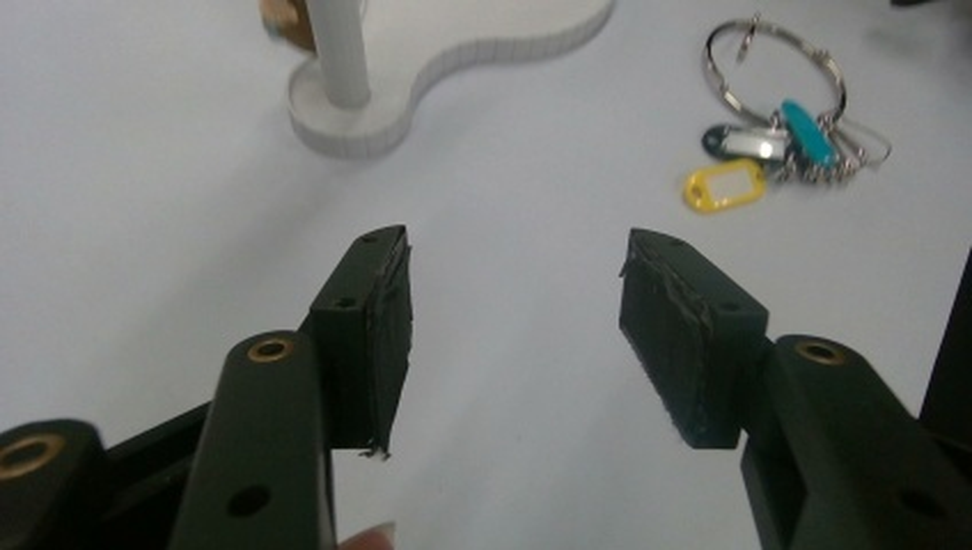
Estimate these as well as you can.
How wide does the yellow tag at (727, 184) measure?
2.1 cm, roughly.
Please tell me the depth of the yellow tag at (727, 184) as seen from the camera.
Around 25.0 cm.
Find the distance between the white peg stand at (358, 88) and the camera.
Depth: 22.7 cm.
